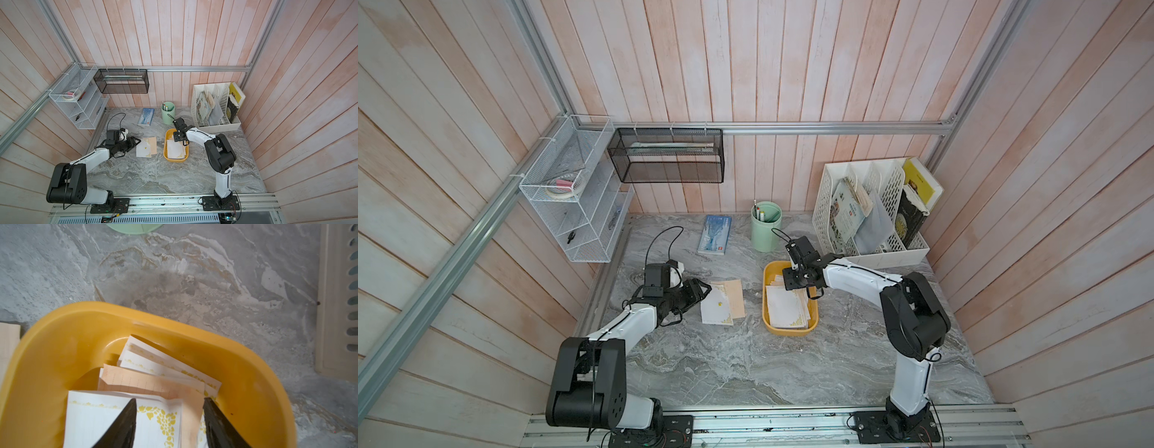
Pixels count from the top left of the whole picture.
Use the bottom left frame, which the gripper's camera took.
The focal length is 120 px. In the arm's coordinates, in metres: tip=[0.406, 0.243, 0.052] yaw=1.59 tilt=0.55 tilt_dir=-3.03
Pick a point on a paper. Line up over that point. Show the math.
Paper: pixel (147, 385)
Spot straight below the gripper: (173, 395)
Error right in the image ≈ -0.025 m
Error up in the image ≈ 0.007 m
Image right, in the arm's axes = (cos(yaw), sin(yaw)) = (cos(1.59), sin(1.59)) = (-0.019, 1.000)
Image up, in the arm's axes = (-sin(yaw), cos(yaw)) = (-1.000, -0.019)
Move = error right · image right + error up · image up = -0.025 · (-0.019, 1.000) + 0.007 · (-1.000, -0.019) = (-0.007, -0.025) m
Goal = tip + move = (0.406, 0.243) + (-0.007, -0.025) = (0.399, 0.218) m
Distance to move = √((-0.007)² + (-0.025)²) = 0.026 m
Lined up before moving (within 0.02 m)? 0.026 ≥ 0.02, so no
